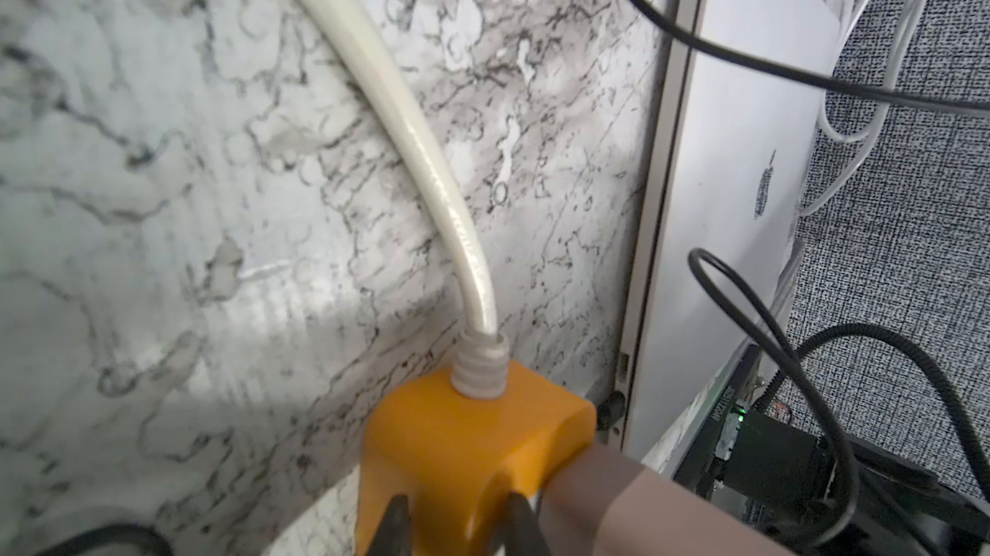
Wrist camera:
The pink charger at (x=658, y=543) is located 0.039 m from the end effector's fingertips.
